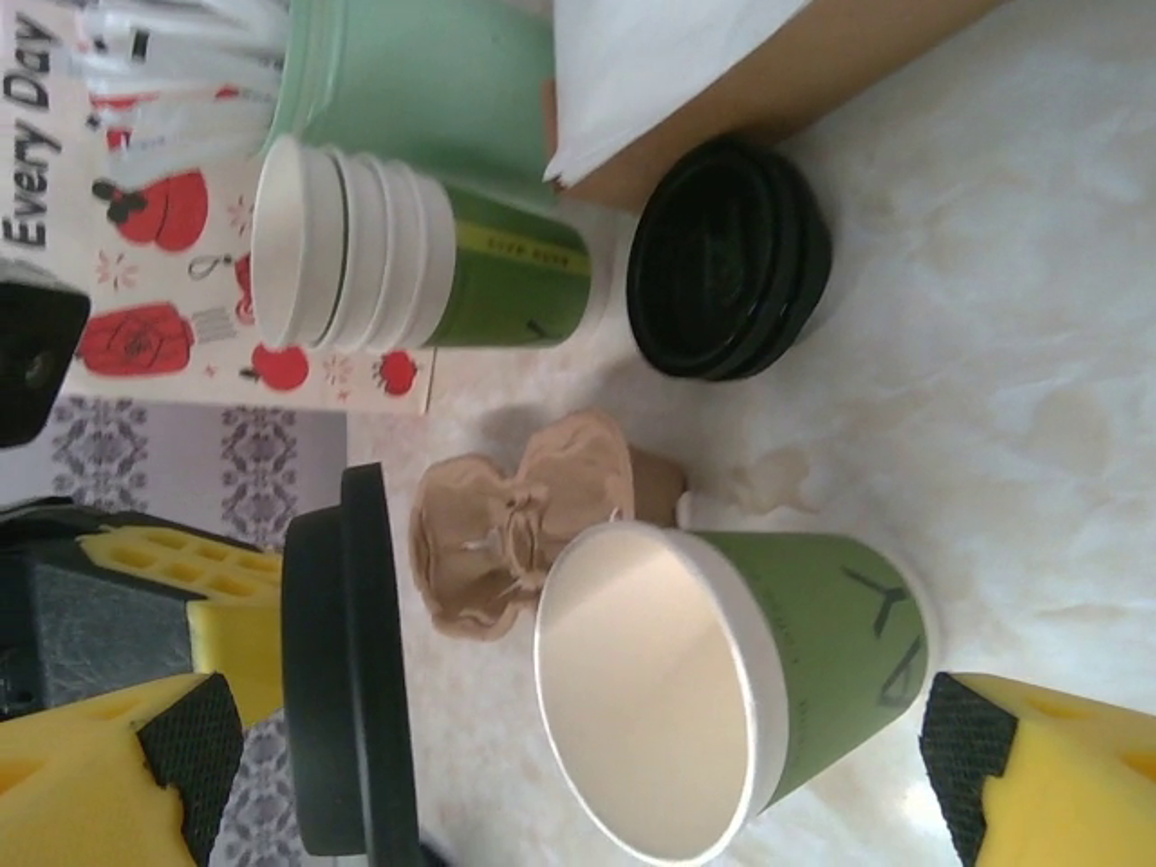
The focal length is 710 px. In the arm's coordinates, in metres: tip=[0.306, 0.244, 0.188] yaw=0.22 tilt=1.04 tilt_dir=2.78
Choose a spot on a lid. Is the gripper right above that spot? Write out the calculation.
Lid: at (333, 660)
Going straight down, the gripper lands at: (1096, 581)
Offset right in the picture ≈ -0.048 m
Offset up in the picture ≈ 0.000 m
Picture right, in the arm's axes = (cos(yaw), sin(yaw)) = (cos(0.22), sin(0.22)) = (0.976, 0.218)
Picture up, in the arm's axes = (-sin(yaw), cos(yaw)) = (-0.218, 0.976)
Move = offset right × picture right + offset up × picture up = -0.048 × (0.976, 0.218) + 0.000 × (-0.218, 0.976) = (-0.047, -0.010) m
Target = tip + move = (0.306, 0.244) + (-0.047, -0.010) = (0.259, 0.234) m
Distance to move = √((-0.047)² + (-0.010)²) = 0.048 m
Lined up (within 0.02 m)? 0.048 ≥ 0.02, so no
